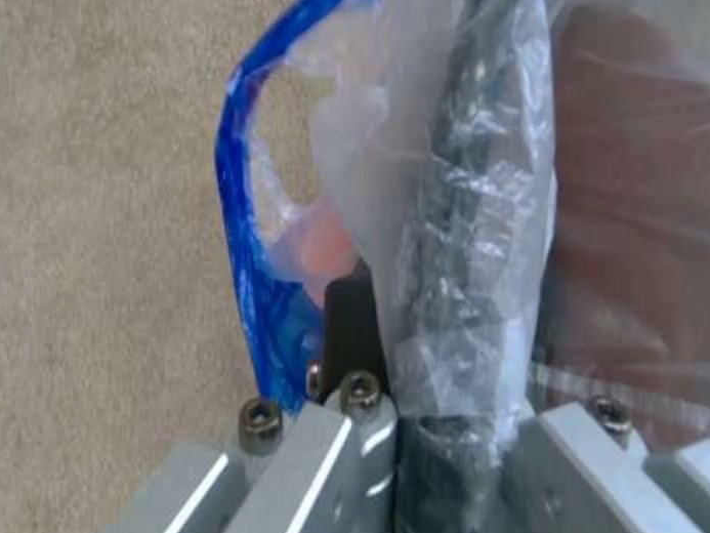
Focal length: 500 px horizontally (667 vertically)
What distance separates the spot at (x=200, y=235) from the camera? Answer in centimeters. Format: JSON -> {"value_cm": 38.9}
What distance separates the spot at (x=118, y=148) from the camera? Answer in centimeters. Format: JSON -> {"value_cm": 37.5}
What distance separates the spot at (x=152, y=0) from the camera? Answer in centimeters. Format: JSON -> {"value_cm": 39.2}
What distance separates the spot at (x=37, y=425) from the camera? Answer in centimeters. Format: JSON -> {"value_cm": 34.3}
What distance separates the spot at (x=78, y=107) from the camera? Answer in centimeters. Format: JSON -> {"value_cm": 36.8}
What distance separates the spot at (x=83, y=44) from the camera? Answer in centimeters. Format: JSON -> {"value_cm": 37.3}
